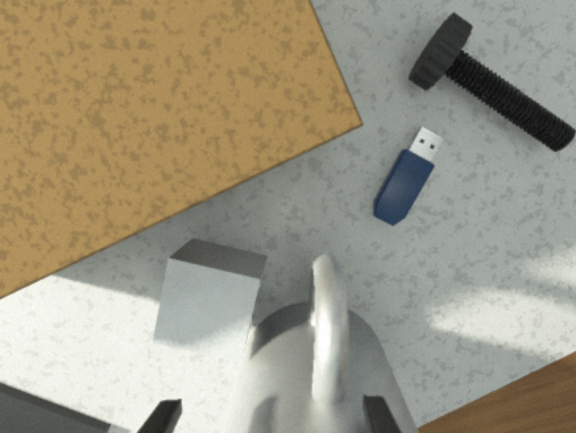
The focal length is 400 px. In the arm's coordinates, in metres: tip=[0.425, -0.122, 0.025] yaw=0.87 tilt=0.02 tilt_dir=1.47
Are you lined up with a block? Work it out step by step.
Block: at (208, 299)
Going straight down, the gripper lands at: (283, 296)
Gap right in the image ≈ -0.028 m
Gap up in the image ≈ 0.013 m
Image right, in the arm's axes = (cos(yaw), sin(yaw)) = (cos(0.87), sin(0.87)) = (0.645, 0.764)
Image up, in the arm's axes = (-sin(yaw), cos(yaw)) = (-0.764, 0.645)
Move = gap right * image right + gap up * image up = -0.028 * (0.645, 0.764) + 0.013 * (-0.764, 0.645) = (-0.028, -0.013) m
New position = tip + move = (0.425, -0.122) + (-0.028, -0.013) = (0.397, -0.135) m
Length of the move = sqrt((-0.028)^2 + (-0.013)^2) = 0.031 m
Lined up (within 0.02 m)? 0.031 >= 0.02, so no
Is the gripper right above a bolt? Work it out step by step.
Bolt: at (485, 85)
Going straight down, the gripper lands at: (283, 296)
Gap right in the image ≈ 0.084 m
Gap up in the image ≈ 0.094 m
Image right, in the arm's axes = (cos(yaw), sin(yaw)) = (cos(0.87), sin(0.87)) = (0.645, 0.764)
Image up, in the arm's axes = (-sin(yaw), cos(yaw)) = (-0.764, 0.645)
Move = gap right * image right + gap up * image up = 0.084 * (0.645, 0.764) + 0.094 * (-0.764, 0.645) = (-0.018, 0.125) m
New position = tip + move = (0.425, -0.122) + (-0.018, 0.125) = (0.407, 0.003) m
Length of the move = sqrt((-0.018)^2 + 0.125^2) = 0.126 m
Lined up (within 0.02 m)? 0.126 >= 0.02, so no
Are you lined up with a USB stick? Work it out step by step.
USB stick: at (406, 177)
Going straight down, the gripper lands at: (283, 296)
Gap right in the image ≈ 0.056 m
Gap up in the image ≈ 0.058 m
Image right, in the arm's axes = (cos(yaw), sin(yaw)) = (cos(0.87), sin(0.87)) = (0.645, 0.764)
Image up, in the arm's axes = (-sin(yaw), cos(yaw)) = (-0.764, 0.645)
Move = gap right * image right + gap up * image up = 0.056 * (0.645, 0.764) + 0.058 * (-0.764, 0.645) = (-0.008, 0.080) m
New position = tip + move = (0.425, -0.122) + (-0.008, 0.080) = (0.417, -0.042) m
Length of the move = sqrt((-0.008)^2 + 0.080^2) = 0.080 m
Lined up (within 0.02 m)? 0.080 >= 0.02, so no
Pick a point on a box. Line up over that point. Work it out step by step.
Box: at (82, 90)
Going straight down, the gripper lands at: (283, 296)
Gap right in the image ≈ -0.048 m
Gap up in the image ≈ 0.086 m
Image right, in the arm's axes = (cos(yaw), sin(yaw)) = (cos(0.87), sin(0.87)) = (0.645, 0.764)
Image up, in the arm's axes = (-sin(yaw), cos(yaw)) = (-0.764, 0.645)
Move = gap right * image right + gap up * image up = -0.048 * (0.645, 0.764) + 0.086 * (-0.764, 0.645) = (-0.097, 0.019) m
New position = tip + move = (0.425, -0.122) + (-0.097, 0.019) = (0.328, -0.103) m
Length of the move = sqrt((-0.097)^2 + 0.019^2) = 0.099 m
Lined up before moving (within 0.02 m)? 0.099 >= 0.02, so no
